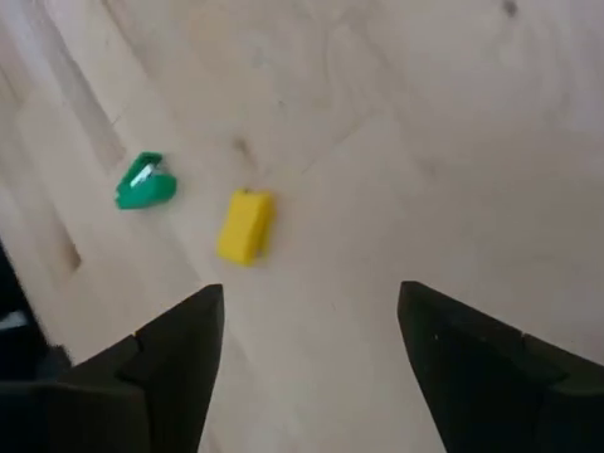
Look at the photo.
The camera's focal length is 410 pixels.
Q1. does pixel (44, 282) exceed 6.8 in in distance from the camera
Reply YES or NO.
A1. YES

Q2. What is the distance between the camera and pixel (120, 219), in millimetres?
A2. approx. 269 mm

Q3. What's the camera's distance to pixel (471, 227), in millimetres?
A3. approx. 172 mm

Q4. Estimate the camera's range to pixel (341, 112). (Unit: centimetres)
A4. approx. 19.1 cm

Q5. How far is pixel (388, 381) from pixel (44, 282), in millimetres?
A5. approx. 284 mm

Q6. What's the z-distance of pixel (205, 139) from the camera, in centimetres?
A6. approx. 22.8 cm

